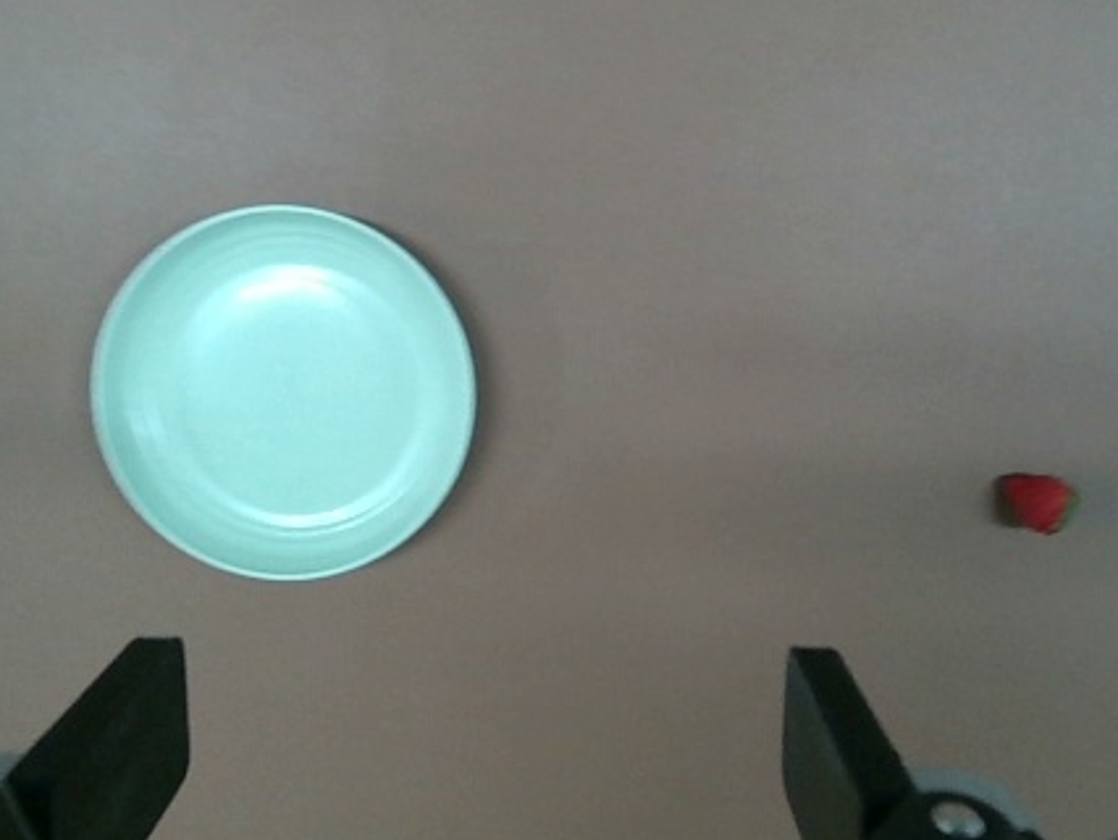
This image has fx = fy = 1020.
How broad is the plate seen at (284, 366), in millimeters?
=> Approximately 199 millimeters
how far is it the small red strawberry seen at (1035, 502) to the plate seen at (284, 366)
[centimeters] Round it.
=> Approximately 41 centimeters
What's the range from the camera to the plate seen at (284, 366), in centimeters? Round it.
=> Approximately 55 centimeters
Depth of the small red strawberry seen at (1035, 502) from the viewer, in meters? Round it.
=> Approximately 0.55 meters
